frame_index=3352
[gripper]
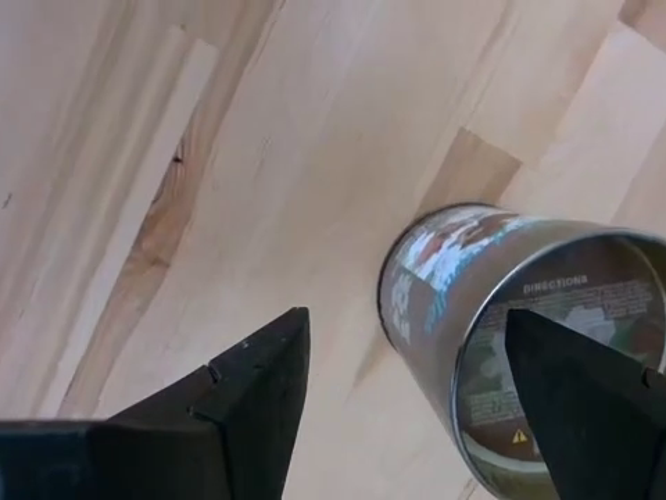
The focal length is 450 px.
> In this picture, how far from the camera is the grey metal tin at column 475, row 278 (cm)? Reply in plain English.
Somewhere near 10.9 cm.
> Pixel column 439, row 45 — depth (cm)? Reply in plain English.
The depth is 17.3 cm.
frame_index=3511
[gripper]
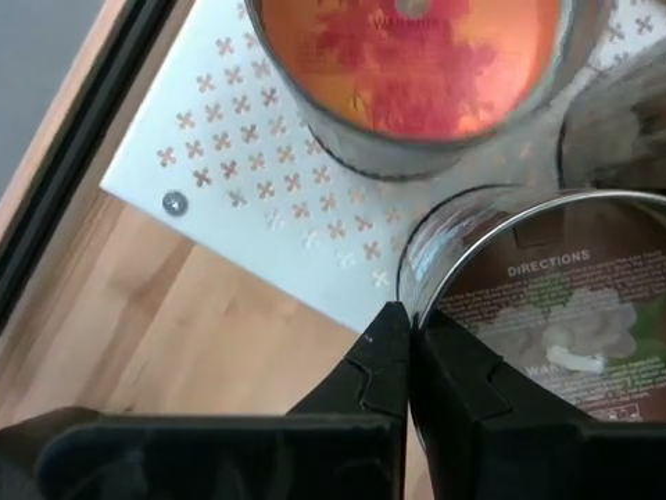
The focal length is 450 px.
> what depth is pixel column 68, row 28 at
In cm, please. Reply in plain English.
That's 104.9 cm.
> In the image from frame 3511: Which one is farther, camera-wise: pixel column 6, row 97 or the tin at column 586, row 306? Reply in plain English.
The farther one is pixel column 6, row 97.
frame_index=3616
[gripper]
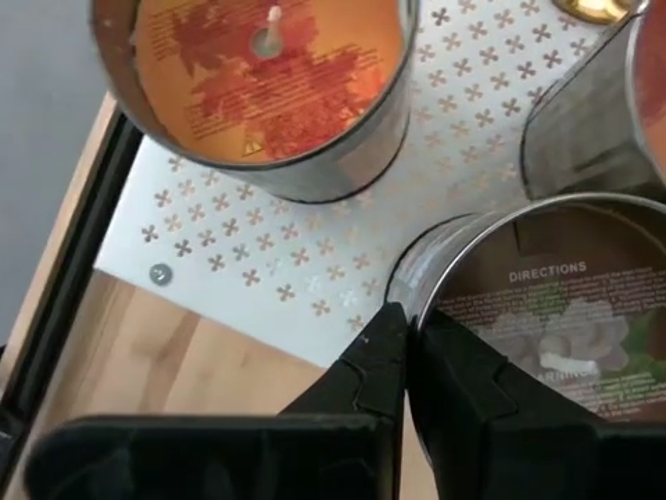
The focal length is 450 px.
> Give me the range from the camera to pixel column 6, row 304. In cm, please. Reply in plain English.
It's 141.2 cm away.
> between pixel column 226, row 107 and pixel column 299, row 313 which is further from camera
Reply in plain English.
Pixel column 299, row 313, I'd say.
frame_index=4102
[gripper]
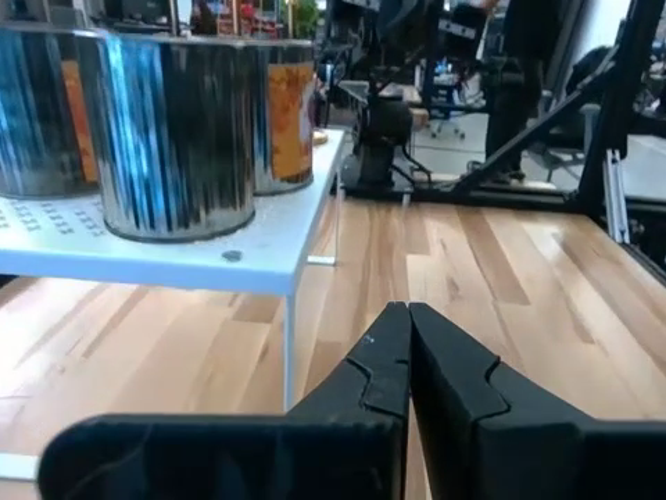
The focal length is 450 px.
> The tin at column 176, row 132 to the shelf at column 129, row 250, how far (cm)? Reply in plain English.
5.9 cm or so.
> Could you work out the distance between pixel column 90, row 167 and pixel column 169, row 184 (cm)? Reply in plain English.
Best guess: 8.5 cm.
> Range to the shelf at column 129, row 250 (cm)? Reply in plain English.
21.6 cm from the camera.
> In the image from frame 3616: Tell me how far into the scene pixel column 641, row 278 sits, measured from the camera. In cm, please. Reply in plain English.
It's about 10.5 cm away.
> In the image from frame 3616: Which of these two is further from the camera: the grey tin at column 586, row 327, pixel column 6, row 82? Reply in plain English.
It's pixel column 6, row 82.
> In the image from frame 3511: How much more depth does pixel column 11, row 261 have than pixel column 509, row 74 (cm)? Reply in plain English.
Close to 24.6 cm.
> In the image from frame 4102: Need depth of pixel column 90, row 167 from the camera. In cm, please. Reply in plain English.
About 27.0 cm.
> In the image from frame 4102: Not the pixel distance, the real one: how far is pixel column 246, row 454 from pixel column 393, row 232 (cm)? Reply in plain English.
Around 56.8 cm, point to point.
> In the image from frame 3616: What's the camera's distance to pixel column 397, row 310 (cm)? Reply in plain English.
Depth: 10.0 cm.
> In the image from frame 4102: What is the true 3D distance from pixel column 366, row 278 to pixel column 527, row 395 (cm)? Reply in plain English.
Around 42.3 cm.
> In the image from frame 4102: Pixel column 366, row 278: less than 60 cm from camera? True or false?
True.
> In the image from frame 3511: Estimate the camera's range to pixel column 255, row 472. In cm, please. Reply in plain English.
Around 3.5 cm.
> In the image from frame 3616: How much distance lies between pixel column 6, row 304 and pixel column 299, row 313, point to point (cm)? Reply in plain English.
That's roughly 156.6 cm.
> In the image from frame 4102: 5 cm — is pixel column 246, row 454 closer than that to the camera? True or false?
True.
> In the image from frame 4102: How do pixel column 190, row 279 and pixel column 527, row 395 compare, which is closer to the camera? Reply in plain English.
I'd say pixel column 527, row 395.
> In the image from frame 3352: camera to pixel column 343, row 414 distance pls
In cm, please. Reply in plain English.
The depth is 19.6 cm.
